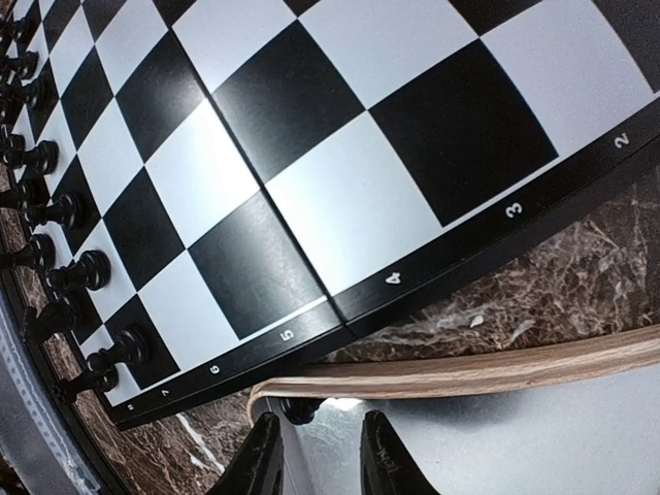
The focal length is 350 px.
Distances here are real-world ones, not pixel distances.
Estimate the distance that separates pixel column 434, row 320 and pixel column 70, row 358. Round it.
21 centimetres.
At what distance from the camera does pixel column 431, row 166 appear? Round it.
7 centimetres.
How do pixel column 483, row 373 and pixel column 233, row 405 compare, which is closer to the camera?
Pixel column 483, row 373.
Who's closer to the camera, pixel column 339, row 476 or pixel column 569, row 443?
Pixel column 569, row 443.
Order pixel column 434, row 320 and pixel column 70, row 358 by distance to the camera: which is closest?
Pixel column 434, row 320.
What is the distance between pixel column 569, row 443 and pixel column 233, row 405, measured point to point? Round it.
12 centimetres.
